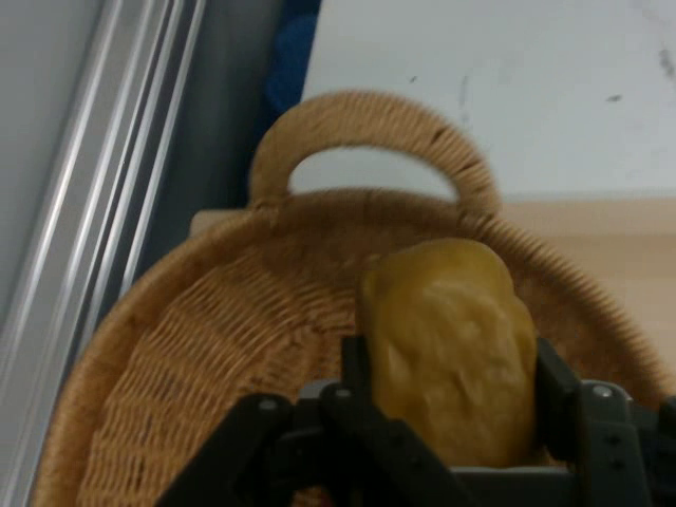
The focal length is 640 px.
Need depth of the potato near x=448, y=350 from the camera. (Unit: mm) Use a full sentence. Relative to the camera, the potato near x=448, y=350 sits at a depth of 149 mm.
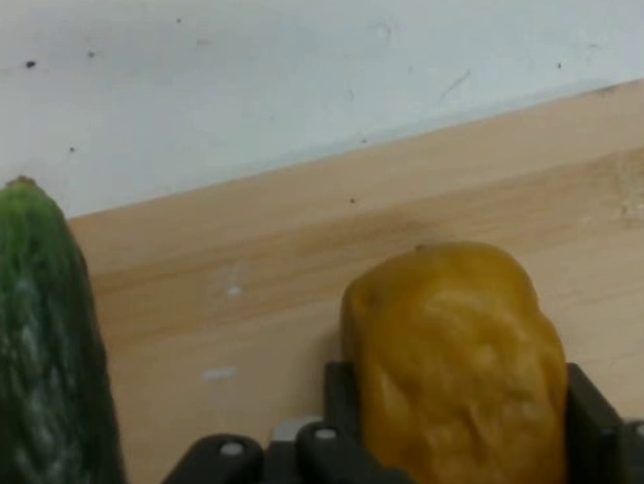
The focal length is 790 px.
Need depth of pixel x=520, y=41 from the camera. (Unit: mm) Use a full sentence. Relative to the camera, pixel x=520, y=41 sits at a depth of 253 mm.
